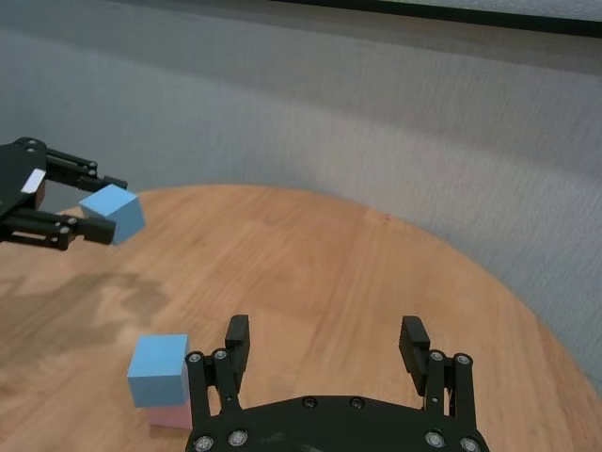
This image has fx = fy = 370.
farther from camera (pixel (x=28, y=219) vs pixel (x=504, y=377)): pixel (x=504, y=377)
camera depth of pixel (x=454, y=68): 39 cm
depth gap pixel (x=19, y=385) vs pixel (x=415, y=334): 10 cm
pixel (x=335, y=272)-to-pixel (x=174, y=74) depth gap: 23 cm
